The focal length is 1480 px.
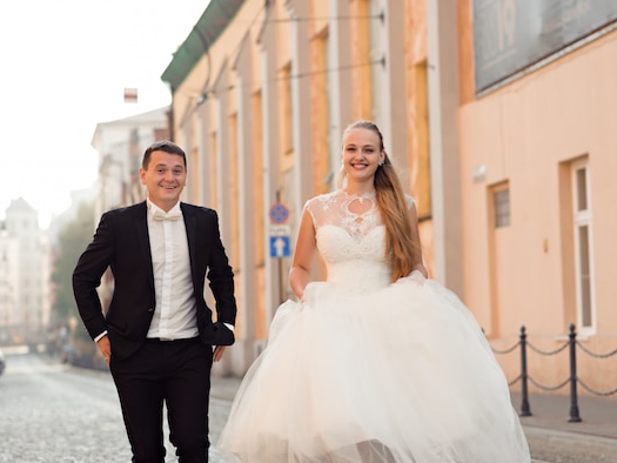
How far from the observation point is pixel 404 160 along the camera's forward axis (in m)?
28.3

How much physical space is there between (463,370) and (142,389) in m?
1.42

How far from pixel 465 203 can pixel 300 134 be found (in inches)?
457

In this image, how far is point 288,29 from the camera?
130 feet

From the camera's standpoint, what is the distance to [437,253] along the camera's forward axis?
1024 inches

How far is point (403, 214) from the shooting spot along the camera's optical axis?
674 cm

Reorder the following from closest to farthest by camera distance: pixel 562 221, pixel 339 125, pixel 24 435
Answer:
pixel 24 435
pixel 562 221
pixel 339 125

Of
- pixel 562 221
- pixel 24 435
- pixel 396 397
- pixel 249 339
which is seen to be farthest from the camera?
pixel 249 339

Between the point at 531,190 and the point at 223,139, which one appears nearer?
the point at 531,190

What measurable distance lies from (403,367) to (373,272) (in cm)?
52

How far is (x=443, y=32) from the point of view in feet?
83.8

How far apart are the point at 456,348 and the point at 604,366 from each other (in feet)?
43.2

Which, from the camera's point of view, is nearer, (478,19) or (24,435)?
(24,435)

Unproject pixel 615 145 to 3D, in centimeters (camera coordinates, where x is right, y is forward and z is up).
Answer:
(402, 1942, 113)

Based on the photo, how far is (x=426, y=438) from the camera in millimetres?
6296

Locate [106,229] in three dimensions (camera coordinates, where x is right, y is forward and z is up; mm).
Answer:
(-913, 6702, 8)

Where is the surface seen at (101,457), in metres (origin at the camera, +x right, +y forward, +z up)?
(-1.91, 13.73, -2.09)

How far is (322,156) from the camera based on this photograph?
36088 mm

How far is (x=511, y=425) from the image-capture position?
6453 mm

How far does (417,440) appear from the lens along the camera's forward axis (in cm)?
627

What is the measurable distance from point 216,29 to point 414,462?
45.6 m

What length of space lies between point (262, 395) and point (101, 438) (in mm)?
10441

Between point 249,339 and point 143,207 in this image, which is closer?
point 143,207
